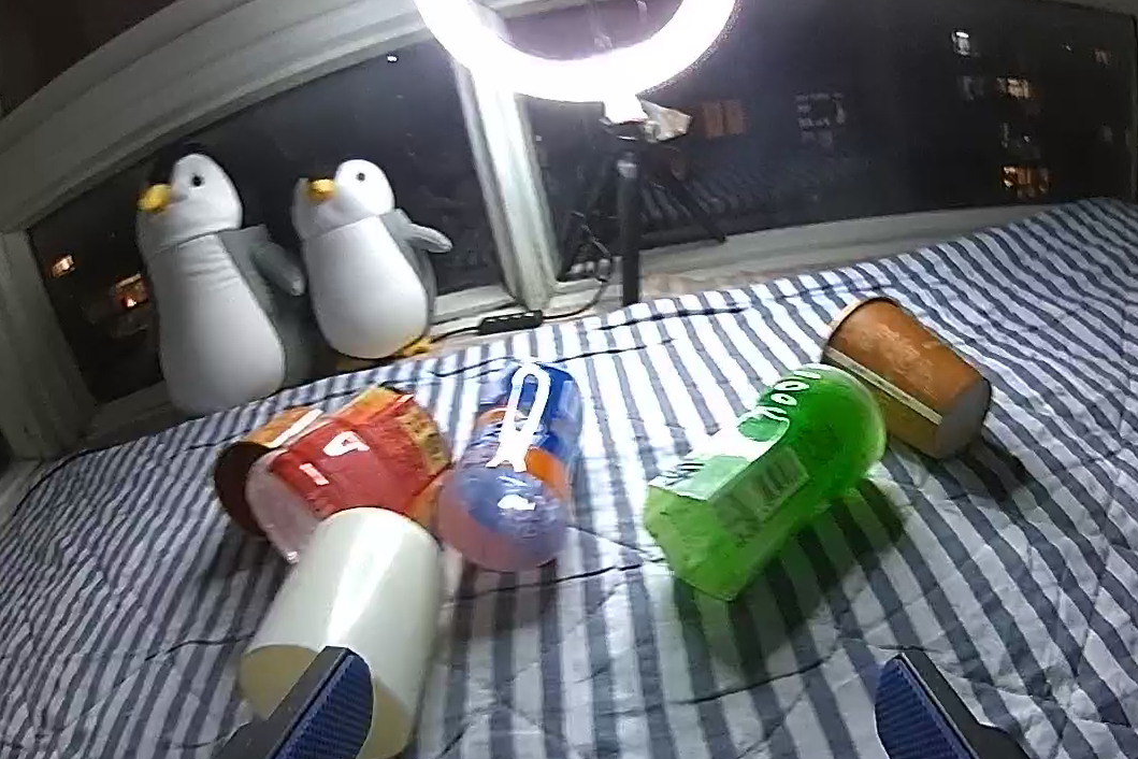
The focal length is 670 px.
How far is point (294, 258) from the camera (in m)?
0.599
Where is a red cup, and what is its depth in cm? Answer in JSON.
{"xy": [344, 467], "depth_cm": 32.1}
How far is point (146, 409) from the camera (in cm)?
71.7
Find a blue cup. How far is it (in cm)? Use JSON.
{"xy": [516, 472], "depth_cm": 31.1}
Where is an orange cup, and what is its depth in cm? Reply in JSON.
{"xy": [913, 375], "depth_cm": 32.5}
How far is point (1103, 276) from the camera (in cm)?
46.5
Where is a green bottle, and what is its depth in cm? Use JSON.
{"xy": [763, 483], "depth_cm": 27.7}
